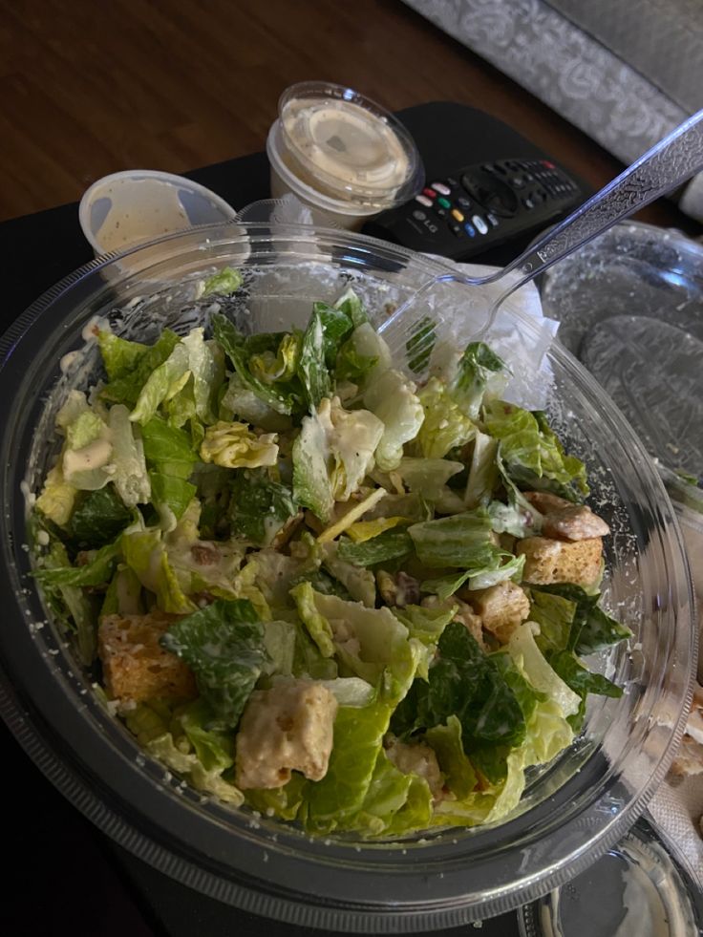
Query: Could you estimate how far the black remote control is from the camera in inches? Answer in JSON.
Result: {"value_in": 25.0}
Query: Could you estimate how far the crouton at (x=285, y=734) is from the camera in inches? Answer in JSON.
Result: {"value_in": 16.2}
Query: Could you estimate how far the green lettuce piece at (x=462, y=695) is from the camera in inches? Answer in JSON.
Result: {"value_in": 18.0}
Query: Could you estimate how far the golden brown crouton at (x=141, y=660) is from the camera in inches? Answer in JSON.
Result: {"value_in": 16.4}
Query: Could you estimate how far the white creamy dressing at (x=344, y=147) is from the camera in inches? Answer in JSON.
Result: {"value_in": 24.4}
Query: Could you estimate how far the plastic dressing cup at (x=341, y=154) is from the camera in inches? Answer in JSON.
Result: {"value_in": 24.0}
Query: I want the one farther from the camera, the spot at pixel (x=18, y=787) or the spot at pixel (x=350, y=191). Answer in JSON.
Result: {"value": "spot at pixel (x=350, y=191)"}
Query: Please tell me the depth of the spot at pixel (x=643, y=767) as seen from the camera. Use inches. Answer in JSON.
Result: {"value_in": 18.6}
